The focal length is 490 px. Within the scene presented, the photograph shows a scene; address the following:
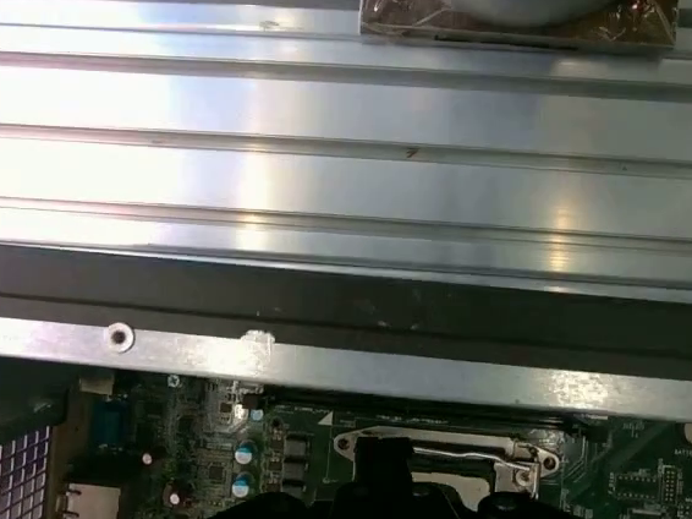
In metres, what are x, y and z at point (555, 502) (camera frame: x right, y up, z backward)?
(0.098, -0.113, -0.220)

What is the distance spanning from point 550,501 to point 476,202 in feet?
0.64

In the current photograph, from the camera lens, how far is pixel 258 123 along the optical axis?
0.266ft

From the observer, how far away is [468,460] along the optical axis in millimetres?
217

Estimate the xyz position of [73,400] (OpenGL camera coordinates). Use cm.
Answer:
(-11.5, -6.0, -20.3)

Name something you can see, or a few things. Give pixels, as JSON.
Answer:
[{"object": "case wall", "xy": [329, 365]}]

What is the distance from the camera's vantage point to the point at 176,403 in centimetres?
23.1

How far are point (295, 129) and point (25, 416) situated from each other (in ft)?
0.54

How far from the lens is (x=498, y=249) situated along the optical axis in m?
0.09

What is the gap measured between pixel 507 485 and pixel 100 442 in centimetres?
18.7

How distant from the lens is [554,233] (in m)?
0.08

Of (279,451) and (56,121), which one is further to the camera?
(279,451)

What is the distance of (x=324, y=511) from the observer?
111mm

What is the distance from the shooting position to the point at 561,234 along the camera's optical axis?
84 millimetres

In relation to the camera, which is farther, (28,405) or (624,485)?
(624,485)

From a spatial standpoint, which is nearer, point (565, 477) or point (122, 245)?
point (122, 245)

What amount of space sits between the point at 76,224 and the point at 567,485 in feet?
0.76

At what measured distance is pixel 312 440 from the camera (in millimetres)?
226
